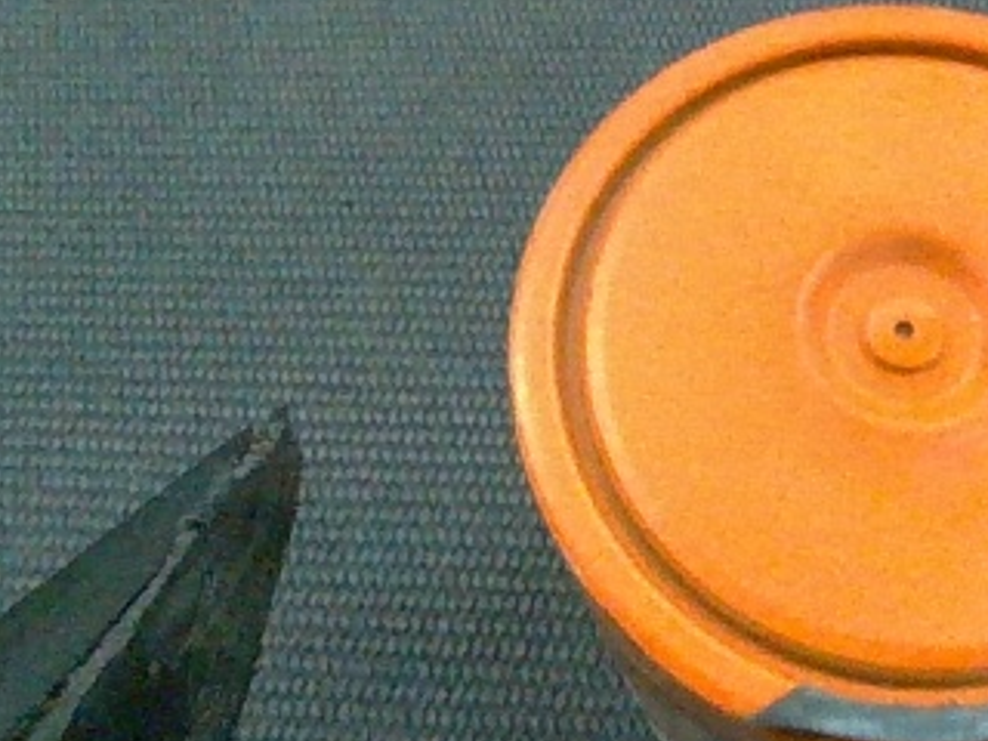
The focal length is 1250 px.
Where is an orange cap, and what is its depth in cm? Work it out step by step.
Pixel: (921, 347)
Edge pixels: (903, 6), (929, 709)
Apparent size = sqrt((929 - 903)^2 + (709 - 6)^2) = 703 px
Real size ≈ 4.3 cm
Depth = focal length * real size / apparent size = 1250 * 4.3 / 703 = 7.6 cm
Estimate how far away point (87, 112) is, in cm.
18.3
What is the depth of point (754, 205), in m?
0.077
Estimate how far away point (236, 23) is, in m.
0.191
